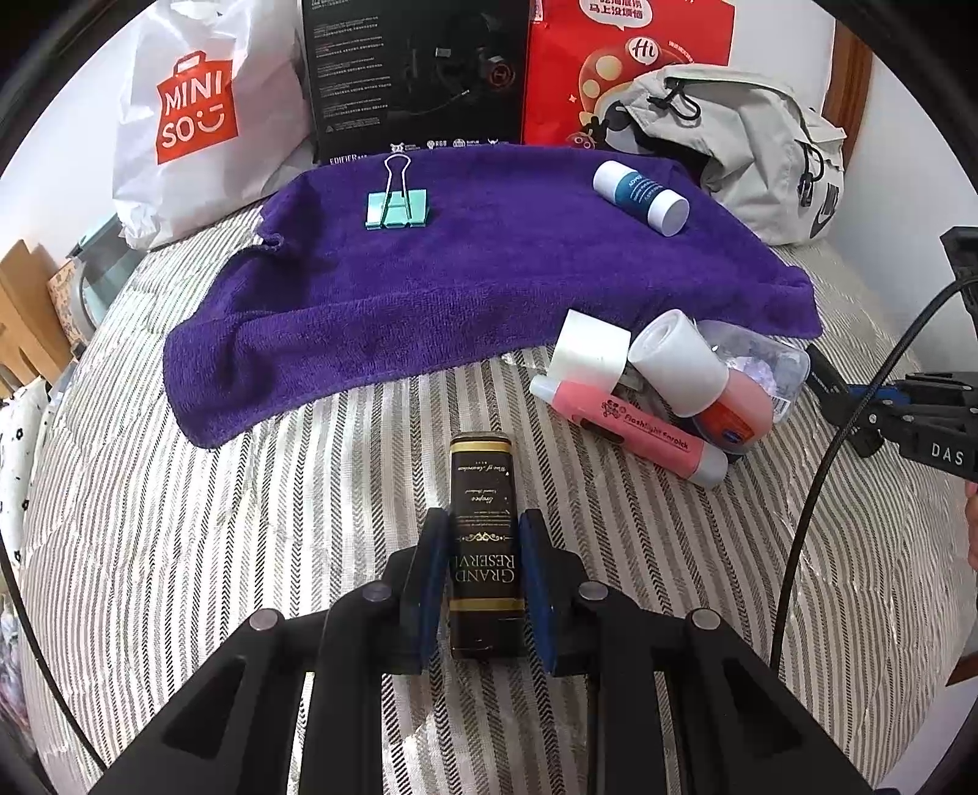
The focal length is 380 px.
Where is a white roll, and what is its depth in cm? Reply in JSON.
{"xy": [588, 355], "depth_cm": 13.9}
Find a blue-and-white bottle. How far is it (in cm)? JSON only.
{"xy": [640, 196], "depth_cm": 22.4}
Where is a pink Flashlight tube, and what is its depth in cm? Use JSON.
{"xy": [636, 432], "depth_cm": 13.5}
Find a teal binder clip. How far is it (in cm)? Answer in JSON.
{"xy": [396, 208], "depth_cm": 22.1}
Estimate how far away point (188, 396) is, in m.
0.119
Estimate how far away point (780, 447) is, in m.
0.145
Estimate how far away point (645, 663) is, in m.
0.054
